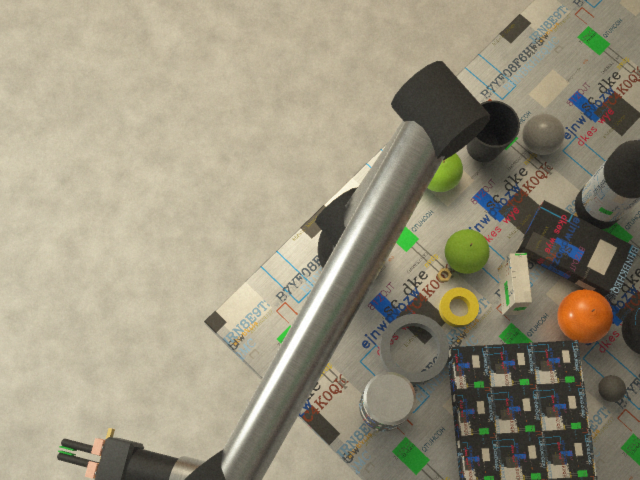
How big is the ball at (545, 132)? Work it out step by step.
Actual size ≈ 6.5 cm
Edges: (529, 149), (558, 119)
Size in the image = √((558 − 529)² + (149 − 119)²) = 42 px
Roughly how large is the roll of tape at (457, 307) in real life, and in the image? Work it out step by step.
Actual size ≈ 6.3 cm
Edges: (444, 321), (472, 293)
Size in the image = √((472 − 444)² + (321 − 293)²) = 40 px
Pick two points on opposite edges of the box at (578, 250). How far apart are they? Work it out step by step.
Actual size ≈ 16.4 cm
Edges: (529, 226), (626, 275)
Size in the image = √((626 − 529)² + (275 − 226)²) = 109 px
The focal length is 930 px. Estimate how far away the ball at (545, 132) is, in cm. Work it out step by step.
Distance from the camera = focal length × actual size / size in the image = 930 × 6.5 / 42 = 143.9 cm
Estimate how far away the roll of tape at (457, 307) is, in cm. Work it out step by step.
Distance from the camera = focal length × actual size / size in the image = 930 × 6.3 / 40 = 146.5 cm
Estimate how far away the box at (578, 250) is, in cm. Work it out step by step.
Distance from the camera = focal length × actual size / size in the image = 930 × 16.4 / 109 = 139.9 cm
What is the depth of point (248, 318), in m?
1.44
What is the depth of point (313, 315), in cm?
114.3
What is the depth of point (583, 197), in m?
1.46
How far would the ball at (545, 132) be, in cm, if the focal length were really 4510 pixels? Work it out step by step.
Distance from the camera = focal length × actual size / size in the image = 4510 × 6.5 / 42 = 698.0 cm
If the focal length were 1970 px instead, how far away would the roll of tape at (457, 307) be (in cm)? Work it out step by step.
Distance from the camera = focal length × actual size / size in the image = 1970 × 6.3 / 40 = 310.3 cm
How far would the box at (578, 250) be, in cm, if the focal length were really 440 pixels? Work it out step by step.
Distance from the camera = focal length × actual size / size in the image = 440 × 16.4 / 109 = 66.2 cm
